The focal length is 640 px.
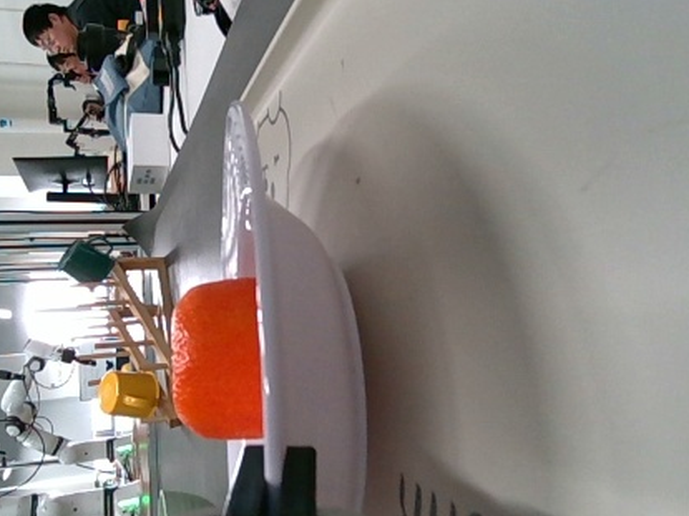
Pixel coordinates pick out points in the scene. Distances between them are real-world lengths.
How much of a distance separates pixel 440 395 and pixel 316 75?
16.2 cm

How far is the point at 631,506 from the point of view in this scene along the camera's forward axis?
0.113m

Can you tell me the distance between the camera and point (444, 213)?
0.177 m

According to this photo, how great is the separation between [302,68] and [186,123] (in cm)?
56.9

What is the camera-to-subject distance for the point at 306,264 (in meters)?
0.187

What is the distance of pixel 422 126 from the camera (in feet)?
0.622

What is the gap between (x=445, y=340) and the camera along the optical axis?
0.177 m

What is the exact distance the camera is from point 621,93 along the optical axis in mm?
115

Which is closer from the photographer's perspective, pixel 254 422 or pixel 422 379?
pixel 422 379

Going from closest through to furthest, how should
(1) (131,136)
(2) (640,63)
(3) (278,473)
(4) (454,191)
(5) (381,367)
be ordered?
1. (2) (640,63)
2. (3) (278,473)
3. (4) (454,191)
4. (5) (381,367)
5. (1) (131,136)

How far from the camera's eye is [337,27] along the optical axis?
0.832 feet

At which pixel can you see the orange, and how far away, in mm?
(219,359), 230 mm

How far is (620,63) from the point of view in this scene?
11.6 cm

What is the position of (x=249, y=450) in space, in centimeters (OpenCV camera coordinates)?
(-2.4, 4.8, 15.9)

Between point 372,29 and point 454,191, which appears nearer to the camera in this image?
point 454,191

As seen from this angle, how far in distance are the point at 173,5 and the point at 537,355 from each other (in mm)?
842

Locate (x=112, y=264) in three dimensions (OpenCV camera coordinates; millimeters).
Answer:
(-396, 12, 1072)

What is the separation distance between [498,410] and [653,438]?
47mm
